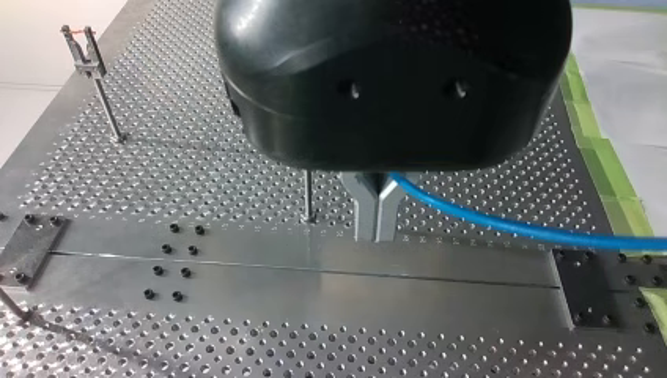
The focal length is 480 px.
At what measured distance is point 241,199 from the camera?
0.611 m

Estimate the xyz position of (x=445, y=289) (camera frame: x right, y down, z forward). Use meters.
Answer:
(0.119, 0.095, 0.532)

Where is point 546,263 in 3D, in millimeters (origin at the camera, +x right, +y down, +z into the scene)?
(242, 70, 558)

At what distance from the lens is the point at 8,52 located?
89.2cm

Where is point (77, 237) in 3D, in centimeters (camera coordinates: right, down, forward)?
(-30.7, 3.9, 56.4)

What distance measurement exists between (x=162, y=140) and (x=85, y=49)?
29.9 centimetres

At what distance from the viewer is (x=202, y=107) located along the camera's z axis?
728 millimetres

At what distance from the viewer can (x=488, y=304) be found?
520 millimetres

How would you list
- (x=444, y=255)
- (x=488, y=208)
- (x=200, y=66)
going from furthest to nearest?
(x=200, y=66), (x=488, y=208), (x=444, y=255)

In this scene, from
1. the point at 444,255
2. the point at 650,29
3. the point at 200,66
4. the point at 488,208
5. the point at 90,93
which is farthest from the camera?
the point at 650,29

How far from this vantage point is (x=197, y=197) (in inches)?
24.05

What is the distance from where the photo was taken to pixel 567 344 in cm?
49.4

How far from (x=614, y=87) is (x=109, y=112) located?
0.795 meters

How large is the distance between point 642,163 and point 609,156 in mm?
48

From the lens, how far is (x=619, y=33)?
3.042 ft

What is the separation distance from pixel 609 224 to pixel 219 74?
613 millimetres

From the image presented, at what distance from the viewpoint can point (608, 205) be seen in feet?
2.052

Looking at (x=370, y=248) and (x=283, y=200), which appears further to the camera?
(x=283, y=200)

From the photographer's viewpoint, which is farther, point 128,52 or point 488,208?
point 128,52

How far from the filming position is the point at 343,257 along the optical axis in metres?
0.558

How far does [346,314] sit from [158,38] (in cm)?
63.0

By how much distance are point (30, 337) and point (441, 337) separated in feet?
1.360

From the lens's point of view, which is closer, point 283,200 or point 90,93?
point 283,200
